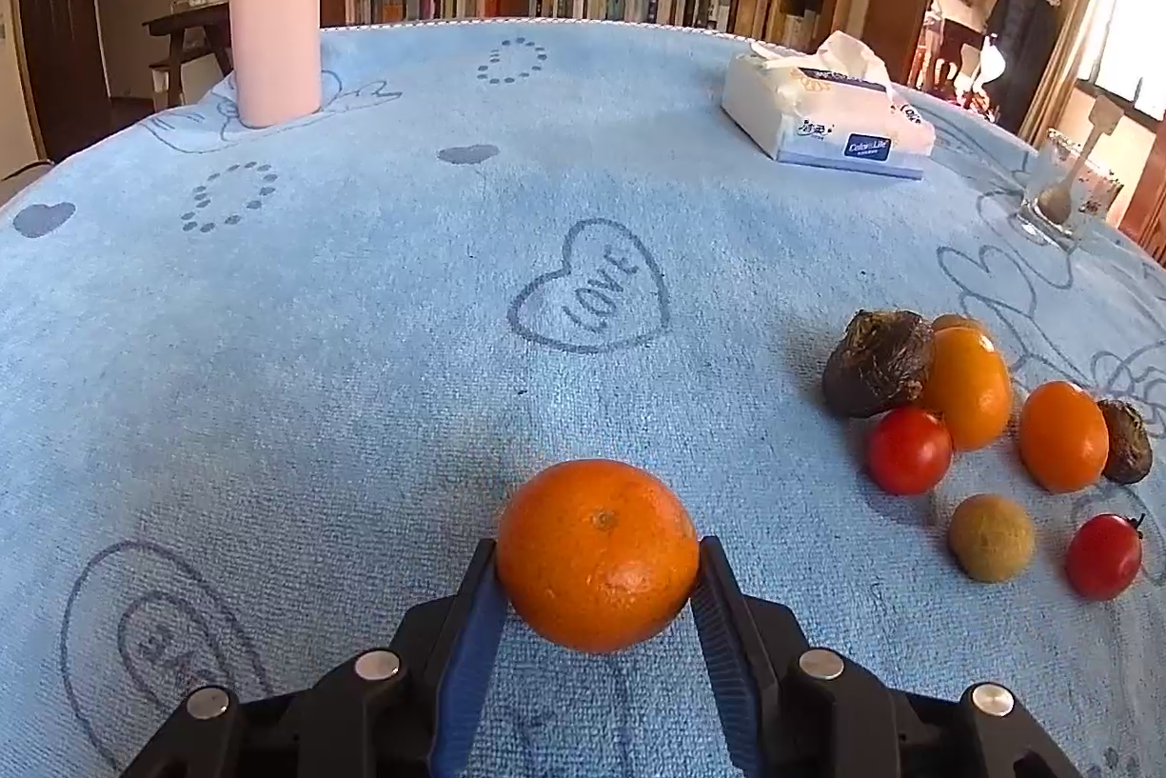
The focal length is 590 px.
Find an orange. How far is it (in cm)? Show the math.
Position in the image: (598, 554)
Edges: (496, 556), (699, 556)
Size in pixels = 699 - 496 = 203 px
True size ≈ 3.7 cm
Depth = focal length × true size / size in pixels = 590 × 3.7 / 203 = 10.8 cm
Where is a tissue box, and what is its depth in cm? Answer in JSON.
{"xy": [829, 111], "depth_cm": 29.7}
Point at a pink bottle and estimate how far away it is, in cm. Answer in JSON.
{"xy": [274, 14], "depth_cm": 26.9}
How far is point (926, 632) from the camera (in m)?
0.131
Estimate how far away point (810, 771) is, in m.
0.062
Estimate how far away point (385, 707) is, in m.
0.067
